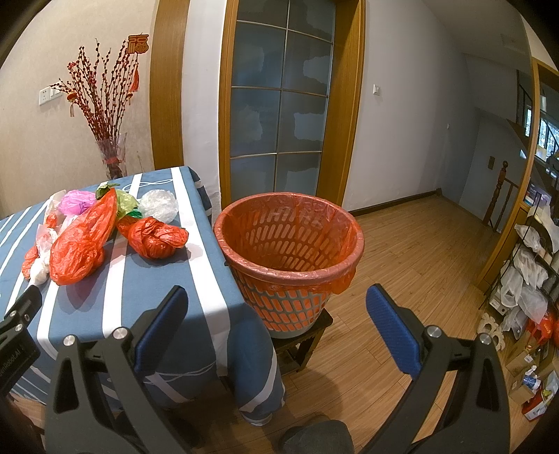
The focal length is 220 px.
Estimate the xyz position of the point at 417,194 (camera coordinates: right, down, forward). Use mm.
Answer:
(1995, -473, 2582)

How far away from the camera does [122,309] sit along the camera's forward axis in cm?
19.4

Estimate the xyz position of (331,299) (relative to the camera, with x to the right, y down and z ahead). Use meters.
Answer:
(0.310, 0.418, 1.170)

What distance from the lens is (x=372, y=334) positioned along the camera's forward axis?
955 mm

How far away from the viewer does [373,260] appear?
1.483m

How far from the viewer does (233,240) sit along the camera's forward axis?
0.437m

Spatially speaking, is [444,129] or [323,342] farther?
[444,129]

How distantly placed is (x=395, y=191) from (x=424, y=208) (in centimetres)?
67.1

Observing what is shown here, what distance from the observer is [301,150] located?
168.7 centimetres

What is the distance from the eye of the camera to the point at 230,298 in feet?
0.776

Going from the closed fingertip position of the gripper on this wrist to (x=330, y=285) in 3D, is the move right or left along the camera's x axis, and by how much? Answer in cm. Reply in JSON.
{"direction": "right", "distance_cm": 8.2}

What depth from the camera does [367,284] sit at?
127.0cm

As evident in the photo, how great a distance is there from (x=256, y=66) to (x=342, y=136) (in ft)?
2.745

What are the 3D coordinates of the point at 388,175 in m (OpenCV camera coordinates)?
(1.161, -0.546, 2.001)

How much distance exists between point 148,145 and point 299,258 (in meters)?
0.908

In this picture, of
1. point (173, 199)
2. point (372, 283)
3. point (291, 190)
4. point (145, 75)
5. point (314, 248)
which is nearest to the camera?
point (173, 199)

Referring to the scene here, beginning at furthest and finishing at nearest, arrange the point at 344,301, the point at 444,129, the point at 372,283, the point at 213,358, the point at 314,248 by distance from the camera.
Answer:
the point at 444,129, the point at 372,283, the point at 344,301, the point at 314,248, the point at 213,358

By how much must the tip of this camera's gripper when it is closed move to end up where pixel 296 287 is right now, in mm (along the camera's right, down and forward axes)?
(26, 49, 172)

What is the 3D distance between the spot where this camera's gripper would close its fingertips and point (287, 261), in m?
0.472

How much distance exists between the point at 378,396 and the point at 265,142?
1.721 m

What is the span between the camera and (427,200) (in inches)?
106.43

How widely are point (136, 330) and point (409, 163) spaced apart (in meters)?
2.726

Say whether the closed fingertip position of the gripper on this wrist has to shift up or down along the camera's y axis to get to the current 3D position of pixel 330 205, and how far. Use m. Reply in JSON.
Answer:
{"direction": "up", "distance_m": 0.088}

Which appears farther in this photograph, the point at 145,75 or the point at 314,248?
the point at 145,75

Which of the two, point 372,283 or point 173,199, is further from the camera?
point 372,283

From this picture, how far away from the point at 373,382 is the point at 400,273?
0.870 m

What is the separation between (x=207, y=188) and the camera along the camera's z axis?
117.0 cm
